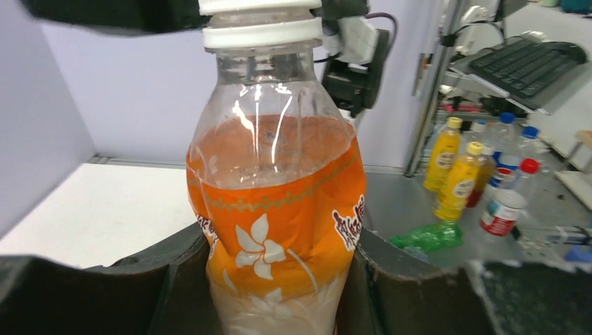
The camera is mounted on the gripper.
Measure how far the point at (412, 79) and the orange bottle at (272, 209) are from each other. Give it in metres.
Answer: 0.856 m
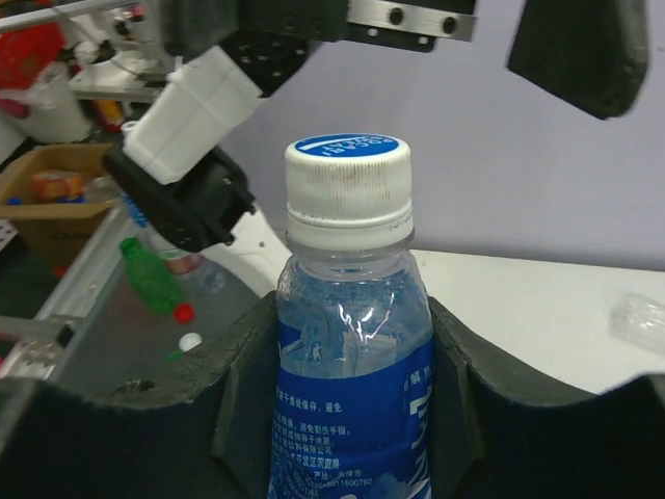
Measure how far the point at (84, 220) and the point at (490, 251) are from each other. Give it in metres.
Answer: 0.993 m
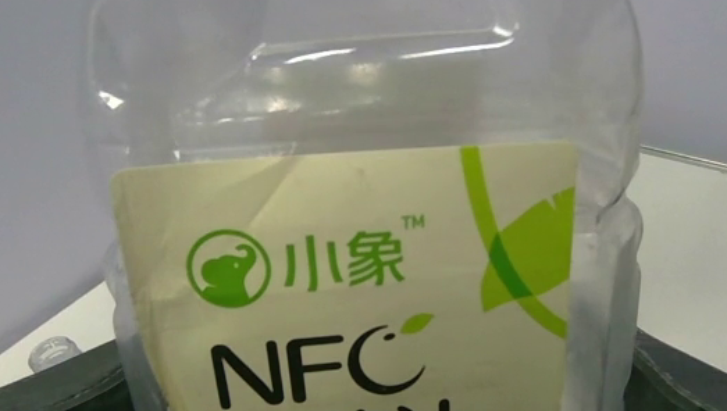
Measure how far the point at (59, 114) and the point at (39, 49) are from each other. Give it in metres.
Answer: 0.070 m
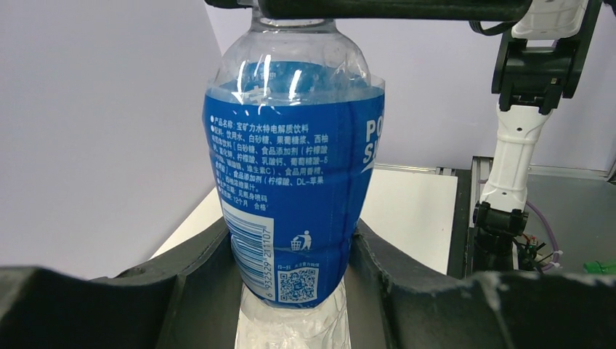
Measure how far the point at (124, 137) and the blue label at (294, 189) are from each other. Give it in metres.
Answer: 0.768 m
